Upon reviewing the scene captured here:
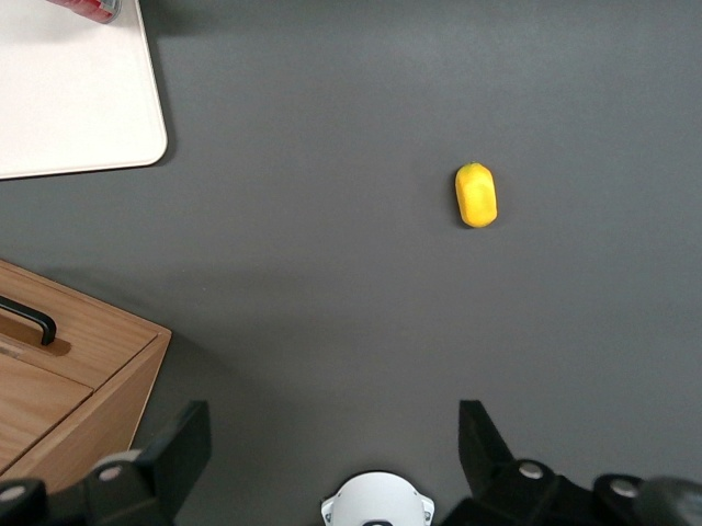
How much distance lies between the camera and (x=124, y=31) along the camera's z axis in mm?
504

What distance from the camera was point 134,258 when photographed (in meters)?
0.588

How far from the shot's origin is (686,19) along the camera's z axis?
1.641 ft

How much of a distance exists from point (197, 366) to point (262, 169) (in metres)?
0.314

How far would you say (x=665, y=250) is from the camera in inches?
22.91

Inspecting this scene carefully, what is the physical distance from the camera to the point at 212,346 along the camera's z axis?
2.056ft

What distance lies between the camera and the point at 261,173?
0.554 metres

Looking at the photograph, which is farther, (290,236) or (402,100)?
(290,236)

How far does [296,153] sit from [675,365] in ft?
2.097

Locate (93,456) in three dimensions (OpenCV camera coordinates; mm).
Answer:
(-318, 234, 507)

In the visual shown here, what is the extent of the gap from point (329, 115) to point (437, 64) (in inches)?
5.74

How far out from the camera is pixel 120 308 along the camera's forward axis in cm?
60.9

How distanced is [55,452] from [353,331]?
367mm

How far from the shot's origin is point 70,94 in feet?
1.722

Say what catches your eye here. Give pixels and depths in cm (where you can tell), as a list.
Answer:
- bottle [85,10]
- pale tray [67,110]: 53.0 cm
- lemon [477,194]: 51.5 cm

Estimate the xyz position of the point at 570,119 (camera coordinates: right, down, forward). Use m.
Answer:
(0.273, -0.183, 0.533)

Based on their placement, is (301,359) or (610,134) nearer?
(610,134)
